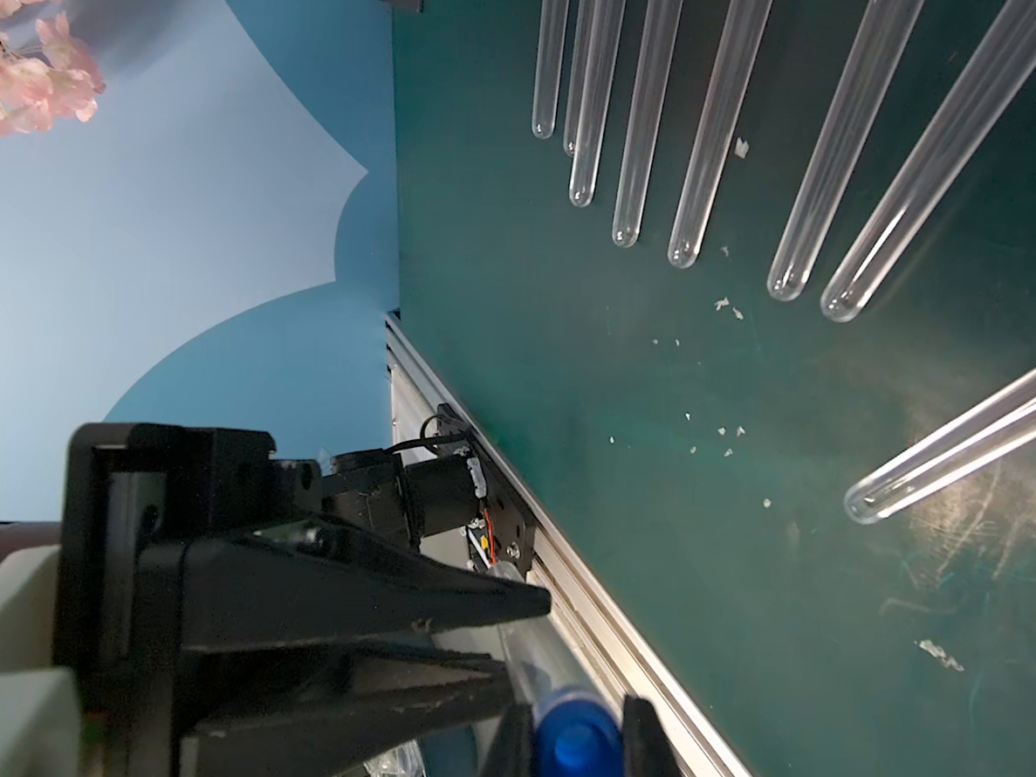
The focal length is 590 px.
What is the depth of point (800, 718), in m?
0.26
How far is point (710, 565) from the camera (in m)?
0.29
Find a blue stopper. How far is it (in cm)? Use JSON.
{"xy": [579, 746], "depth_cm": 7.9}
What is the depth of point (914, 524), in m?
0.20
